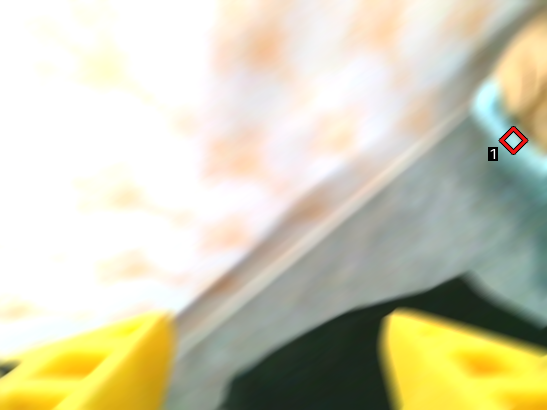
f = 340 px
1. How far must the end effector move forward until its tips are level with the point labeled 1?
Approx. 15.8 cm.
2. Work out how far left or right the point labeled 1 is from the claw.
Right: 16.4 cm.
